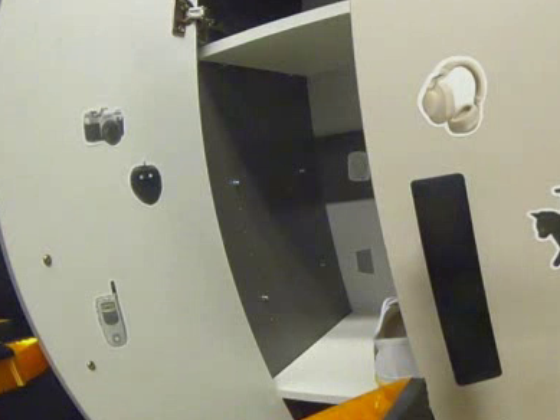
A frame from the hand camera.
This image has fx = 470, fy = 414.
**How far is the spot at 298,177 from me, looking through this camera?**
70.5 centimeters

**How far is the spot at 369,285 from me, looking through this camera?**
75.5 centimeters

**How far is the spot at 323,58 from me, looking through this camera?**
62.8 centimeters

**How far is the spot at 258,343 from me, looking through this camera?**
56.0 centimeters

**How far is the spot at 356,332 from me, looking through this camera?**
67.3 centimeters

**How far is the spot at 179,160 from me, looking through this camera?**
49.3 centimeters

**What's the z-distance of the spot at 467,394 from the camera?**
33.3 centimeters

